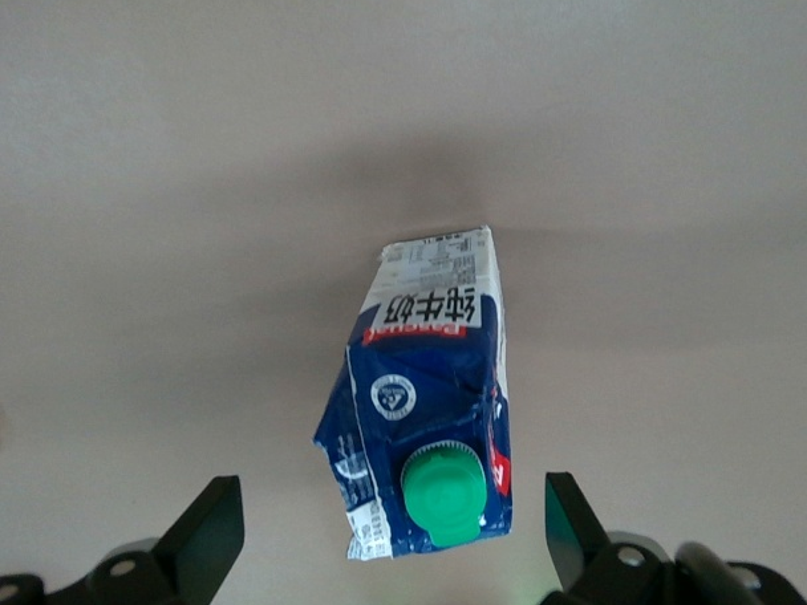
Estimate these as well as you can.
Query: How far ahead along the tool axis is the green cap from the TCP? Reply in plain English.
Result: About 2.3 cm.
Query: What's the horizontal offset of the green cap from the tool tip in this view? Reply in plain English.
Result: That's 1.7 cm right.
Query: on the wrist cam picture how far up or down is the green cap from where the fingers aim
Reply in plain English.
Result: Move 1.2 cm down.
